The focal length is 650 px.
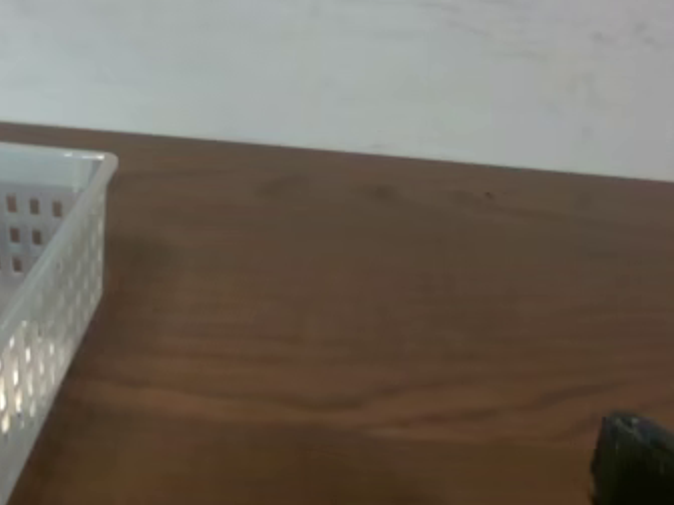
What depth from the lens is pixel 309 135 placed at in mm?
611

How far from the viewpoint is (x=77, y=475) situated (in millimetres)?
282

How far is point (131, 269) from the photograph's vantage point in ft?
1.369

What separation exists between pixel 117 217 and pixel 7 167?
130mm

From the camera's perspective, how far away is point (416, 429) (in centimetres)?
33.8

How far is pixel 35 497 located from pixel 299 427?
125mm

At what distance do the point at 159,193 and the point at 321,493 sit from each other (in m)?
0.296

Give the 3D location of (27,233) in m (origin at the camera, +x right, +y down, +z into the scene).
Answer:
(-0.181, -0.011, 0.363)

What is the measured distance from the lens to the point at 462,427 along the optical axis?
34.4cm

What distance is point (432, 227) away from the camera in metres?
0.521

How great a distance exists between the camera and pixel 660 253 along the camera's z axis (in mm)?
535

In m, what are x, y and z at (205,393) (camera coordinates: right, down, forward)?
(-0.069, 0.073, 0.336)

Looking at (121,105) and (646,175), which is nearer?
(121,105)

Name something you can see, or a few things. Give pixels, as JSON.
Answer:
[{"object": "white basket", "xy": [21, 273]}]

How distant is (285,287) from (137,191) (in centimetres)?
16.6

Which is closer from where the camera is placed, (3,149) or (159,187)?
(3,149)

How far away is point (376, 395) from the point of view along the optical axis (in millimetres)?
354

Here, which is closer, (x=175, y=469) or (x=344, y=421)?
(x=175, y=469)
